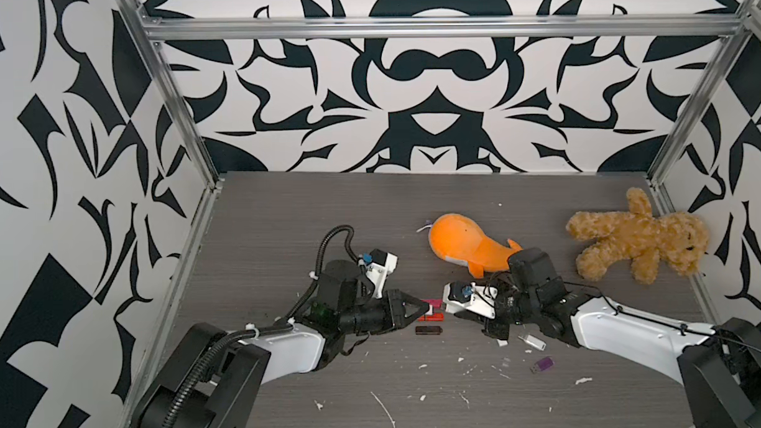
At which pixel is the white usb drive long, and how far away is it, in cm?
(531, 341), 93.4 cm
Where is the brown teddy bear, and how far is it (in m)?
(677, 241), 1.000 m
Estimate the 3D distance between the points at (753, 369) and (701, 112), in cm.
78.5
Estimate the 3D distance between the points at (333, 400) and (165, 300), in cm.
47.4
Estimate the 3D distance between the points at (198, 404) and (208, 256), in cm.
69.9
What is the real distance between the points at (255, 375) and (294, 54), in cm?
73.9
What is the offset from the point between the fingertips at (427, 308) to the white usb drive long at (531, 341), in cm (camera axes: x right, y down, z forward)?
20.9, 7.6, 6.1
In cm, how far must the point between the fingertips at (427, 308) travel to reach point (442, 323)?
10.9
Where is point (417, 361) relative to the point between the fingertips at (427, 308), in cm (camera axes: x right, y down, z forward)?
-1.8, 11.2, 4.7
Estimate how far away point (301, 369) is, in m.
0.64
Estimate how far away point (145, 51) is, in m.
0.97
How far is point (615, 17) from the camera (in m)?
0.95
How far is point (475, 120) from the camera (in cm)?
114.2
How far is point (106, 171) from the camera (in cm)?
85.7
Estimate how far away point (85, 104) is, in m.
0.80
